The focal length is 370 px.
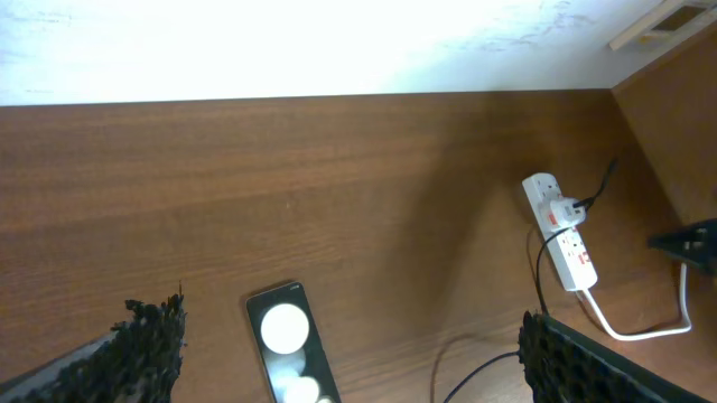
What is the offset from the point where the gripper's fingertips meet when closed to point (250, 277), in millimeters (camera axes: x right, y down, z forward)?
(-132, 57, 349)

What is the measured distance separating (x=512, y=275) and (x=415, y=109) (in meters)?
0.323

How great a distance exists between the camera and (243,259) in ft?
1.472

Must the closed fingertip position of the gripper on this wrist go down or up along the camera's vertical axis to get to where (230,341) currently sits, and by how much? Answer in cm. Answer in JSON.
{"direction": "down", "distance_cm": 12.5}

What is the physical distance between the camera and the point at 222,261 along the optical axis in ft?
1.441

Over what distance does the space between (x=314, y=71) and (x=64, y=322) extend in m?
0.417

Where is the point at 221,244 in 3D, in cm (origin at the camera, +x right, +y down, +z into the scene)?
(-16.9, 5.1, 44.5)

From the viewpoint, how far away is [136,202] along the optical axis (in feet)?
1.405

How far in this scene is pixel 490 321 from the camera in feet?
1.769

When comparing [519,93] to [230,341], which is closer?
[230,341]

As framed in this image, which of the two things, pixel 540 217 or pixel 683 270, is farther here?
pixel 683 270

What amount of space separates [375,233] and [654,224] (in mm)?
654

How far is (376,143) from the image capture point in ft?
1.911

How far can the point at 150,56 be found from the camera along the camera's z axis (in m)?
0.408

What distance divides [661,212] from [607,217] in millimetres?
183

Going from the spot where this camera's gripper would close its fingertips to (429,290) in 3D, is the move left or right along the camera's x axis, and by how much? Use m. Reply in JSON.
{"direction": "right", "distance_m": 0.102}

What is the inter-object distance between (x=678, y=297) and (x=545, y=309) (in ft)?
1.170

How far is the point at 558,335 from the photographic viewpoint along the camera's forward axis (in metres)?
0.083

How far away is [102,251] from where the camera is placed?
399 millimetres

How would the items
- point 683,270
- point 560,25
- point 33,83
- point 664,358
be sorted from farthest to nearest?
point 683,270, point 664,358, point 560,25, point 33,83

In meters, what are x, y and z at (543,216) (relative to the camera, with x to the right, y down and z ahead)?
(0.316, 0.024, 0.621)

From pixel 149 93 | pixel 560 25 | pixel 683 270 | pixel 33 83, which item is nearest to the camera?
pixel 33 83

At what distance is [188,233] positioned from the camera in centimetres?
43.7

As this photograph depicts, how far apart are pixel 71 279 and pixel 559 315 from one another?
2.210ft

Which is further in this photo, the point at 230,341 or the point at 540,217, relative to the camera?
the point at 540,217

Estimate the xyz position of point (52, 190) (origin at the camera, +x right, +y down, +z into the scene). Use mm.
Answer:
(-343, -13, 402)

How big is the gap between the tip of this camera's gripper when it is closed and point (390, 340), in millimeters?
411
